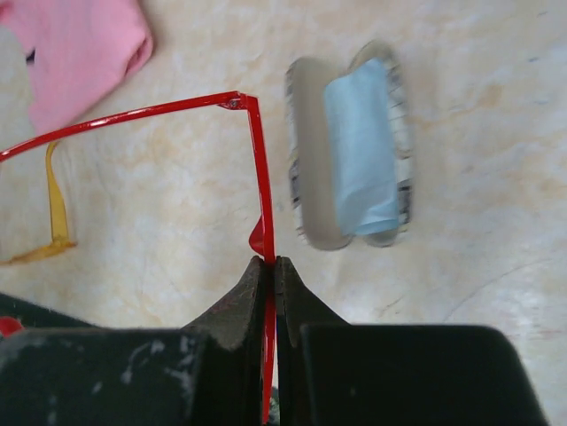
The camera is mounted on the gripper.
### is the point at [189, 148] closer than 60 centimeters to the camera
Yes.

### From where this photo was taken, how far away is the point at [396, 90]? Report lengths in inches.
Approximately 9.7 inches.

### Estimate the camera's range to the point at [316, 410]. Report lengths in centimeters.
The point at [316, 410] sits about 3.1 centimeters away.

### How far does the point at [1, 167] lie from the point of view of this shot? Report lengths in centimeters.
46.9 centimeters or so.

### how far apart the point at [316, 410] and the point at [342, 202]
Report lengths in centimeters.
I'd say 27.3 centimeters.

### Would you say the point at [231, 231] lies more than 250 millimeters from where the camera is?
Yes.

